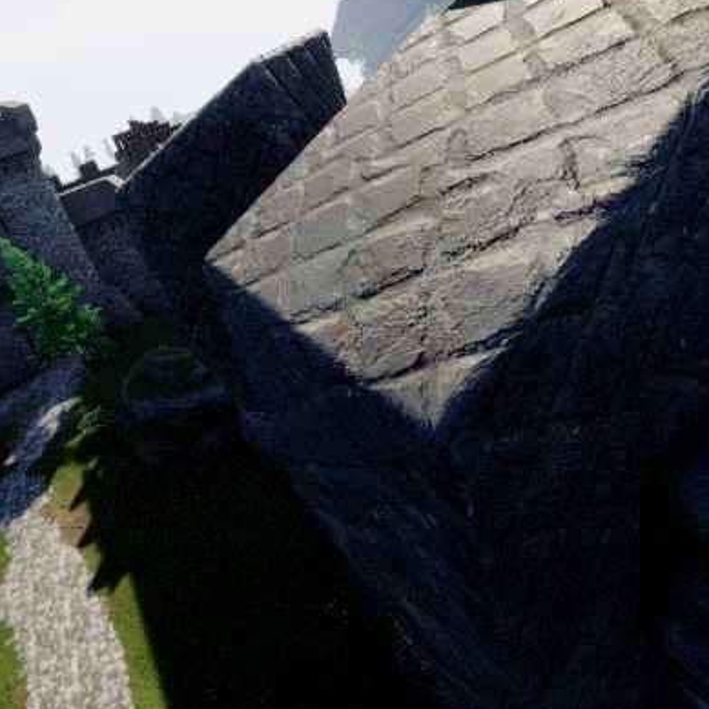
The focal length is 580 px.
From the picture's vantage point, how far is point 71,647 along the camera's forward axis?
22160 mm

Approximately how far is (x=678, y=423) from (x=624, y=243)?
544mm

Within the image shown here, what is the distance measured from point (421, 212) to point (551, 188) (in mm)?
330

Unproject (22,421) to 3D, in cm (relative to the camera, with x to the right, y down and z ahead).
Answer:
(-2026, 386, 3637)

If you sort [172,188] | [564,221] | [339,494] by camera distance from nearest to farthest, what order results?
[564,221] → [339,494] → [172,188]

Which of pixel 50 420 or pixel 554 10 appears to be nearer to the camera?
pixel 554 10

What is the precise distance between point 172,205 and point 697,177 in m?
2.97

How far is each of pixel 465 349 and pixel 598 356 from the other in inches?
11.3

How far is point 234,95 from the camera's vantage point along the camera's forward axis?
2.93 metres

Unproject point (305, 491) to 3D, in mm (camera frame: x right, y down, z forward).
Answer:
(-199, 525, 2440)

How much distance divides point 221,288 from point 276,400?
42cm

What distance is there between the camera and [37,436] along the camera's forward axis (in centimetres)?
3434

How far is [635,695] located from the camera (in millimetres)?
1754

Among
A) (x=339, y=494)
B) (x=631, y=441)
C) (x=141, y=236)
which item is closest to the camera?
(x=631, y=441)

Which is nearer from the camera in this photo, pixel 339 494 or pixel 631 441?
pixel 631 441

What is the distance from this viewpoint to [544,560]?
1290 mm

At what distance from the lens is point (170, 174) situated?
130 inches

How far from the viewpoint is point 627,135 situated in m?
1.11

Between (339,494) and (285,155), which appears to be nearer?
(339,494)

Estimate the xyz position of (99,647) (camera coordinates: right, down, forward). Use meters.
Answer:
(-8.86, 9.91, 21.90)

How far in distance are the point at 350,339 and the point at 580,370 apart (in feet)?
1.53

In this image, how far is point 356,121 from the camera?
1.94 m

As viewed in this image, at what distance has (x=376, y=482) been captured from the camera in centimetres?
139
